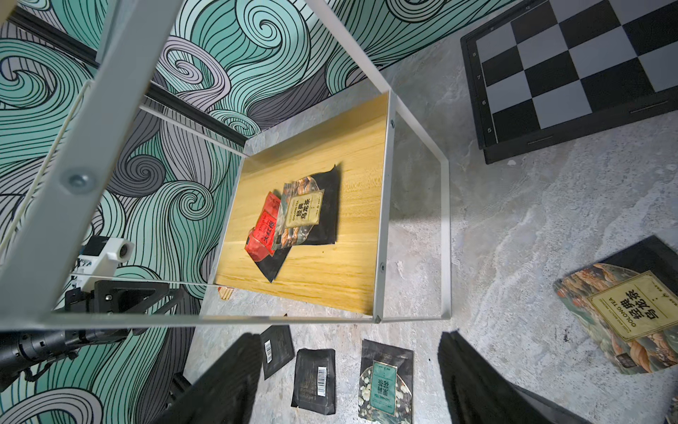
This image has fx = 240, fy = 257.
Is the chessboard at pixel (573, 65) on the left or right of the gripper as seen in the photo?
Right
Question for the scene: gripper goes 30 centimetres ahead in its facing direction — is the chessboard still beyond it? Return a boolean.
False
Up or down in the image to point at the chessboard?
Up
